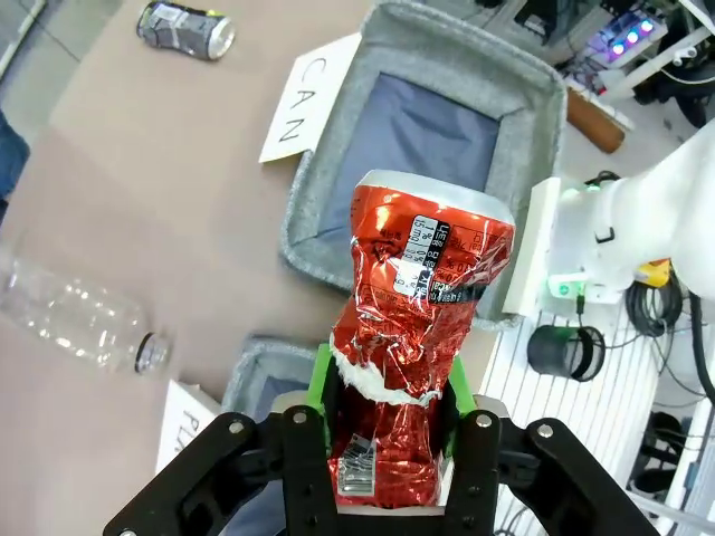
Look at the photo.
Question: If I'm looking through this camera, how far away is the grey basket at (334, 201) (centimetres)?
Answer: 40.8

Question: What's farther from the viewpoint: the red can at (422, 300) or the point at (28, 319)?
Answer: point at (28, 319)

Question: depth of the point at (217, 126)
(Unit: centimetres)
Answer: 40.1

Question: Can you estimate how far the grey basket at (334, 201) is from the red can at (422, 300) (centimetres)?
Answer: 31.8

